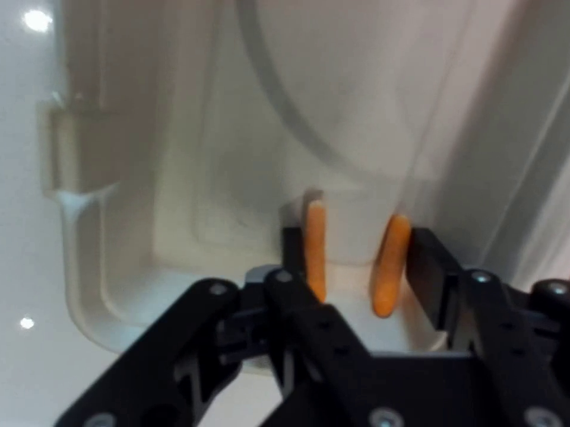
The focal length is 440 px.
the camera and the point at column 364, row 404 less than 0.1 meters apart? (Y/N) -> Y.
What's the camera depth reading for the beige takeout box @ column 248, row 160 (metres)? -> 0.148 meters.
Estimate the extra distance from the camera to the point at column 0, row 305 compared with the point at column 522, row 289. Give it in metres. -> 0.040 meters.
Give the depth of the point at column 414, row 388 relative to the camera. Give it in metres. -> 0.084 meters.
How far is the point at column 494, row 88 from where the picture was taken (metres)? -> 0.140 meters.
